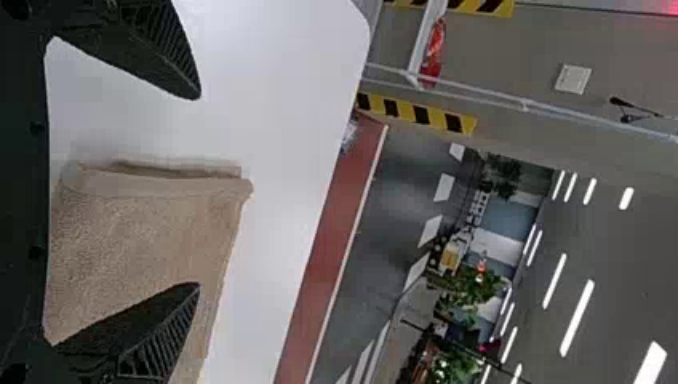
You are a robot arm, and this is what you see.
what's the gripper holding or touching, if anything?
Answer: Not clearly gripping anything; one finger is over a tan cloth
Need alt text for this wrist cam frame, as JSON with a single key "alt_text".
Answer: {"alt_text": "Sideways wrist camera view of a folded tan towel on a white table, with black gripper fingers at the edge and an indoor space with plants and ceiling lights behind."}
From the camera's point of view, is the surface at x=106, y=95 or the surface at x=384, y=37 farther away?
Answer: The surface at x=384, y=37.
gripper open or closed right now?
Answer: Open
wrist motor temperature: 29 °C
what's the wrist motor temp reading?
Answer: The wrist motor is reading 29 °C.
